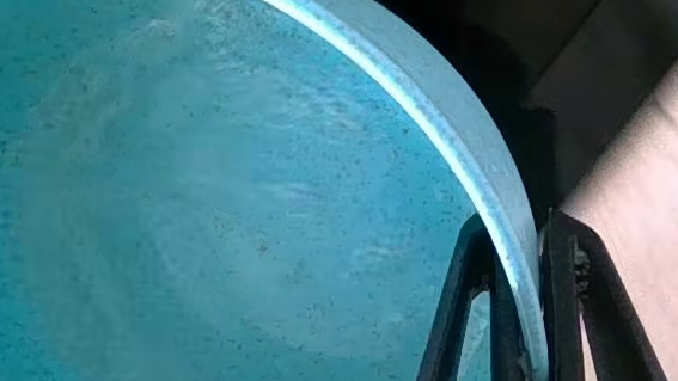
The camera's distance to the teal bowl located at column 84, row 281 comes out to 197 mm.
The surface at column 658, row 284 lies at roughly 185 mm from the camera.
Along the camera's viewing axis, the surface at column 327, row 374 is 200 mm out.
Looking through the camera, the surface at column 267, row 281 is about 199 mm away.
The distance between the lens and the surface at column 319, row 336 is 200 mm.
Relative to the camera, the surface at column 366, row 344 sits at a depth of 196 mm.
